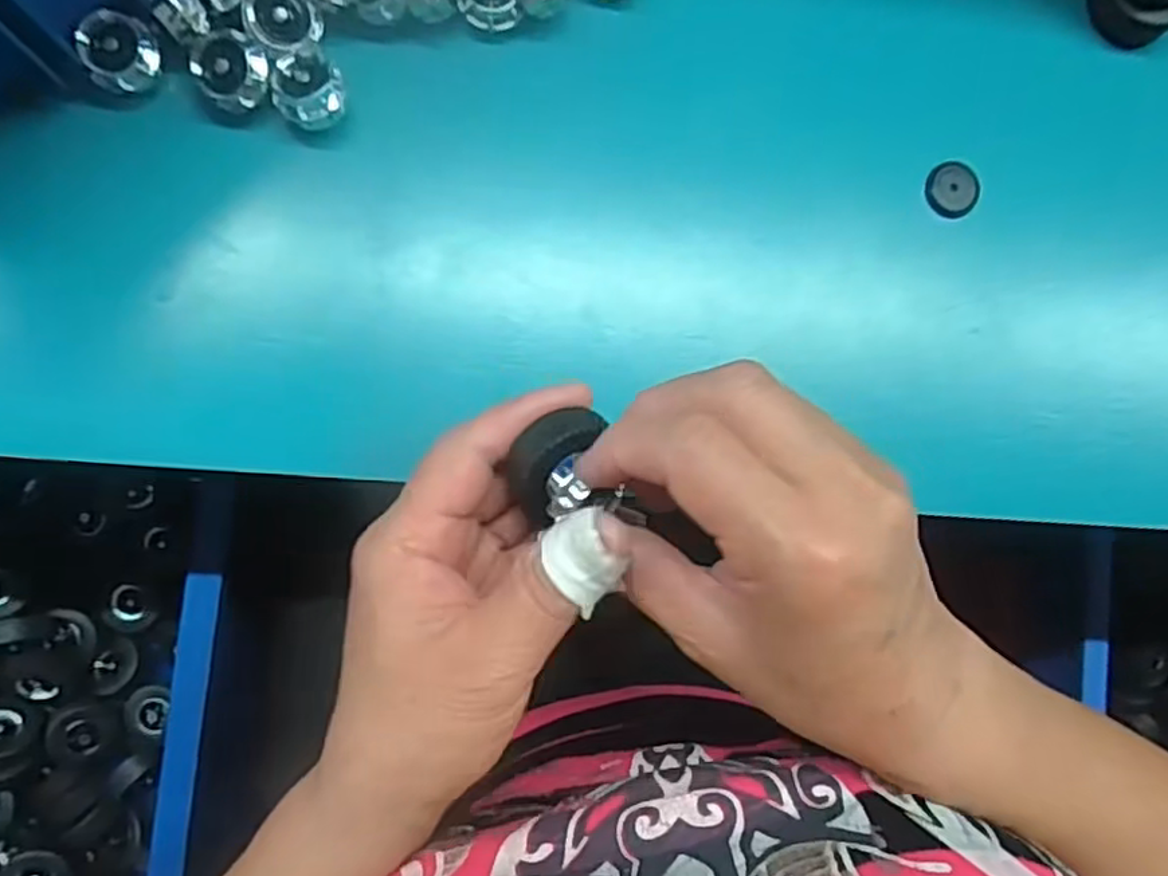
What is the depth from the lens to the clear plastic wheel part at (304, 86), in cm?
28.4
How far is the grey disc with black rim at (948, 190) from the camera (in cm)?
32.5
